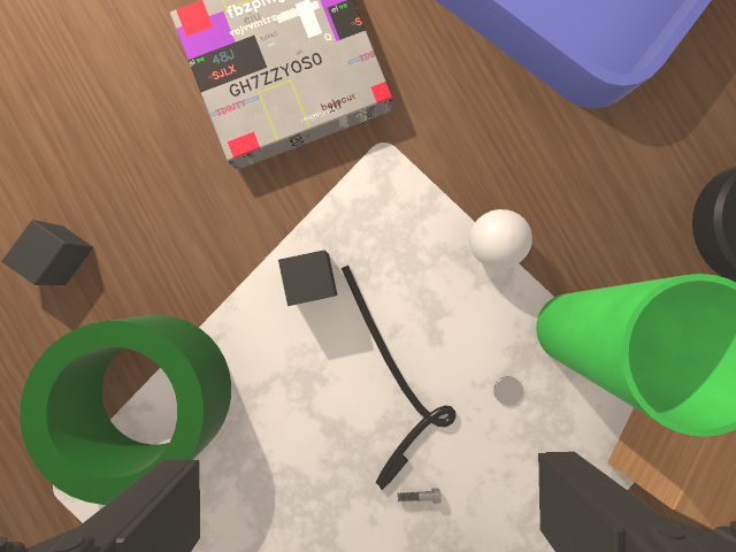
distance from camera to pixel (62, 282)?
26.9 cm
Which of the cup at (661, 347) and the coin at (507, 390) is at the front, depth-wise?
the cup
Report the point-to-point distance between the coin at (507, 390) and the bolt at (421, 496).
9.5 cm
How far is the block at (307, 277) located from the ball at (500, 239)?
12.4 cm
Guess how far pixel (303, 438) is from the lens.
27.4 cm
